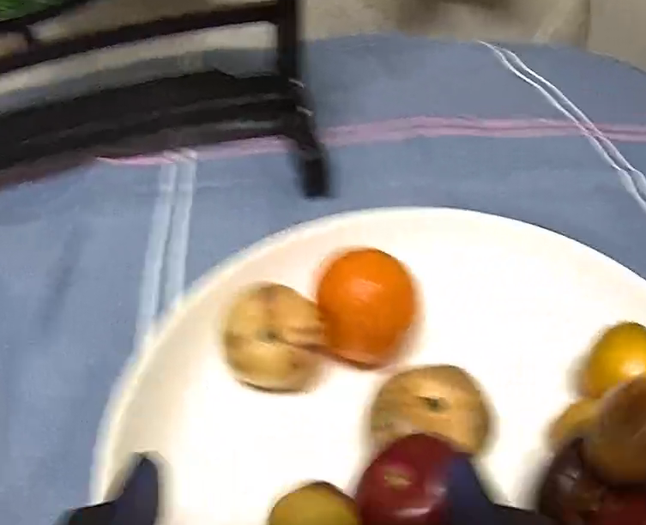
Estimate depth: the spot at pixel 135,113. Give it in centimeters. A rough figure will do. 34 centimeters
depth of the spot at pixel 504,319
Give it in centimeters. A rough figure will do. 23 centimeters
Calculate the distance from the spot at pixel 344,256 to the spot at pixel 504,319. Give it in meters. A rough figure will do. 0.08 meters
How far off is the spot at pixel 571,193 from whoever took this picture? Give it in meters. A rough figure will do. 0.31 meters
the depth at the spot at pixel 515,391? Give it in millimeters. 207 millimeters
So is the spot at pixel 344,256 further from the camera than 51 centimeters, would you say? no
